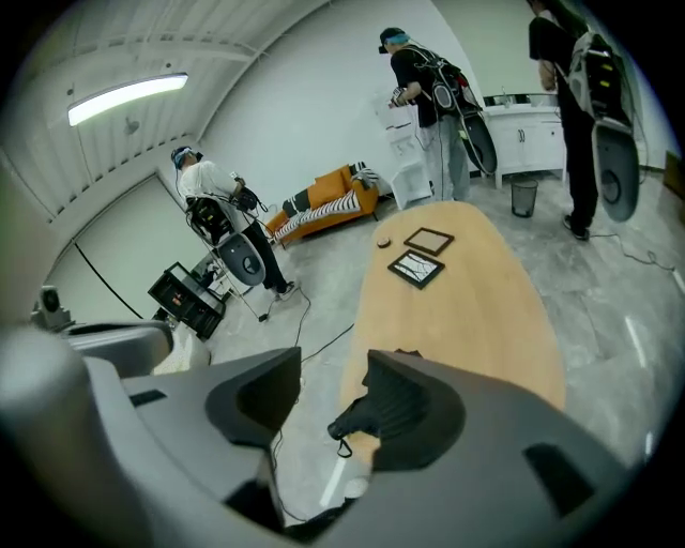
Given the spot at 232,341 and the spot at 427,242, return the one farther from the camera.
The spot at 232,341
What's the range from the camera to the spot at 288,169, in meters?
2.08m
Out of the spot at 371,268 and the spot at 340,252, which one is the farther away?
The spot at 340,252
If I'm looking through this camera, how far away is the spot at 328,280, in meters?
1.43m
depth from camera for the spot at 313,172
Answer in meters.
2.04m
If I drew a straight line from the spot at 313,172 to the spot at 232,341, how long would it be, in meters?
2.37m
